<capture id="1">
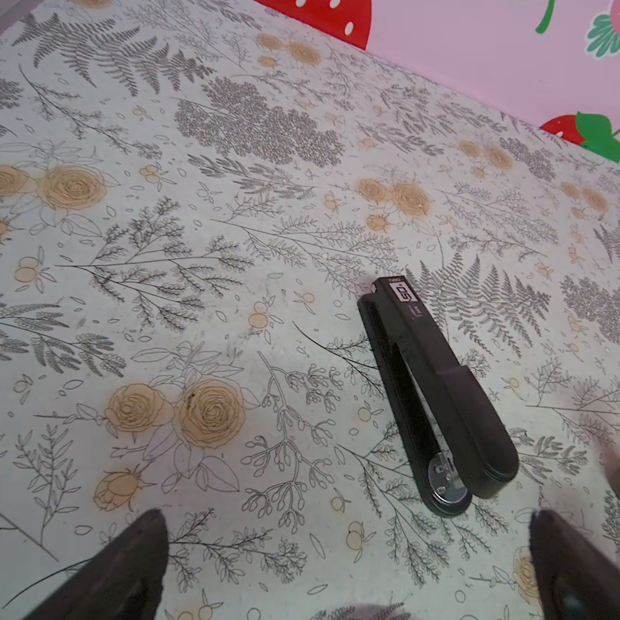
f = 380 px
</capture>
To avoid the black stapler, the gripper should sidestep left.
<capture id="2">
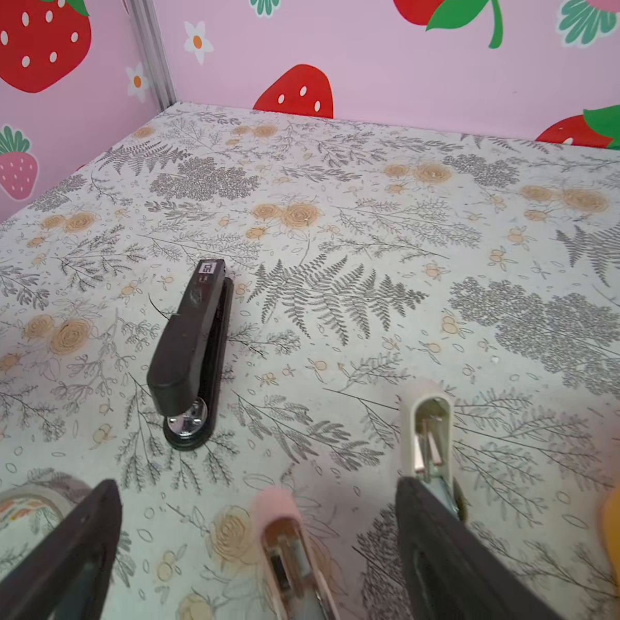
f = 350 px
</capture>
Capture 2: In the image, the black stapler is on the left.
